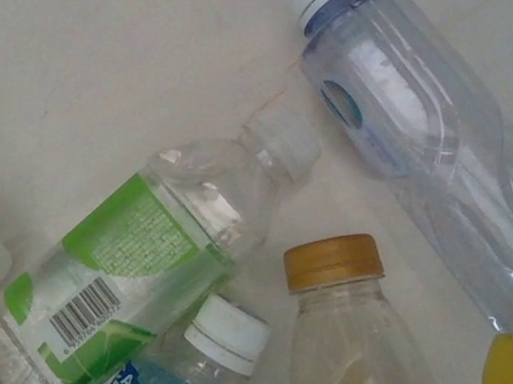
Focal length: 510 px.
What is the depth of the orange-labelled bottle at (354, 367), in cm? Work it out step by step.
Actual size: about 5.2 cm
Edges: (291, 378), (423, 356)
Apparent size = sqrt((423 - 291)^2 + (378 - 356)^2) = 134 px
Distance from the camera = focal length * actual size / apparent size = 510 * 5.2 / 134 = 19.8 cm
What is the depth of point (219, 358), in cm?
19.4
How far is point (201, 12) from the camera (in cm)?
27.0
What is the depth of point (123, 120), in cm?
26.3
